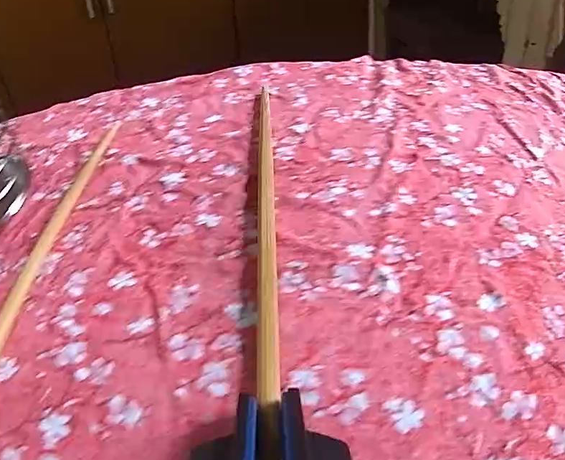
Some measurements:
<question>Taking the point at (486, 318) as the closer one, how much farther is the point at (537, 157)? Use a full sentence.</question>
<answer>Subtracting the depth of the point at (486, 318) from that of the point at (537, 157) gives 8 cm.</answer>
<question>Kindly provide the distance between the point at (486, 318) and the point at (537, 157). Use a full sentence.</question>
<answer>The point at (486, 318) and the point at (537, 157) are 13 cm apart.</answer>
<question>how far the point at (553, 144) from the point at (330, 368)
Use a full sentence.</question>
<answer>distance from the point at (553, 144) to the point at (330, 368) is roughly 21 cm</answer>
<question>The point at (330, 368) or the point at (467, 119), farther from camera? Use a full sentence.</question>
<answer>Of the two, the point at (330, 368) and the point at (467, 119), the farther is the point at (467, 119).</answer>
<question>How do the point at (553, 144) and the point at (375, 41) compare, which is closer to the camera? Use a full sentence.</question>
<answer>Looking at the point at (553, 144) and the point at (375, 41), what sits nearer the lens is the point at (553, 144).</answer>
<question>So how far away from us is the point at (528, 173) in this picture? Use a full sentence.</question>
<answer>The image puts the point at (528, 173) at a depth of 21 cm.</answer>
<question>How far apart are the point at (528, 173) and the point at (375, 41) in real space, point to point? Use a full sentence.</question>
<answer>Going straight from the point at (528, 173) to the point at (375, 41) covers 116 cm.</answer>
